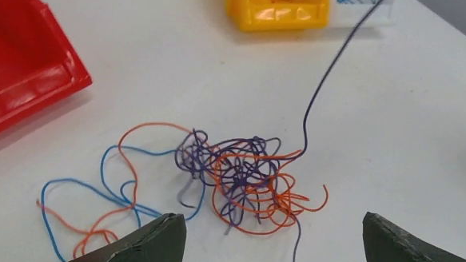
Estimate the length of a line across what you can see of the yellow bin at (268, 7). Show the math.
Physical size ≈ 13.0 cm
Edge pixels: (225, 7), (328, 7)
Size in the image = 328 - 225 = 103 px
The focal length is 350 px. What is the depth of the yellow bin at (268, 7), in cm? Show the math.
Distance from the camera = focal length · physical size / size in the image = 350 · 13.0 / 103 = 44.2 cm
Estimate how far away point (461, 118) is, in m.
0.479
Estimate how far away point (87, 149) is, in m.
0.313
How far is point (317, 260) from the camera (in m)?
0.322
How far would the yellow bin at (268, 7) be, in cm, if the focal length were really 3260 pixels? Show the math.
Distance from the camera = focal length · physical size / size in the image = 3260 · 13.0 / 103 = 411.5 cm
